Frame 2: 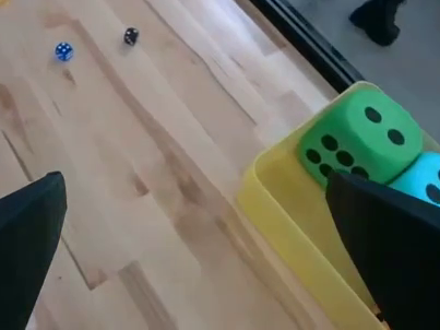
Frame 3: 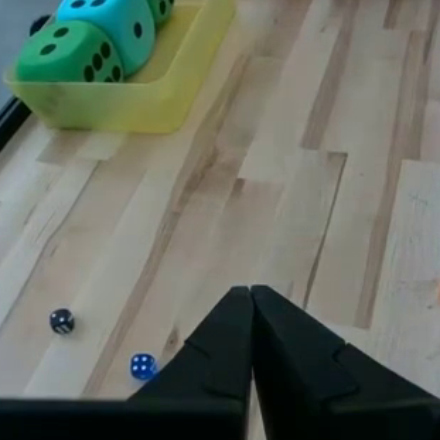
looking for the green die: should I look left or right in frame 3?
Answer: Left
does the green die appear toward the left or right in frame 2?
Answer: Right
